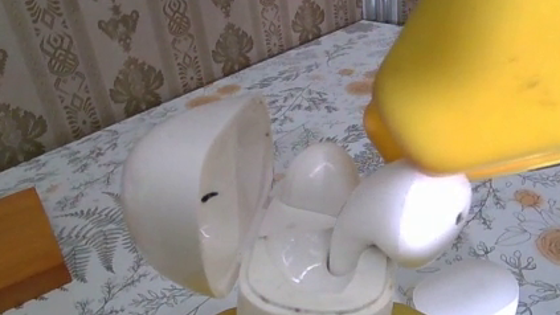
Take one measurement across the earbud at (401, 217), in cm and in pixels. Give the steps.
Actual size ≈ 1.7 cm
Endpoints: (338, 217), (465, 217)
Size in pixels = 465 - 338 = 127 px
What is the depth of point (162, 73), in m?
0.61
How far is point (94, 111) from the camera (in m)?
0.56
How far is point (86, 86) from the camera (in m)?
0.55
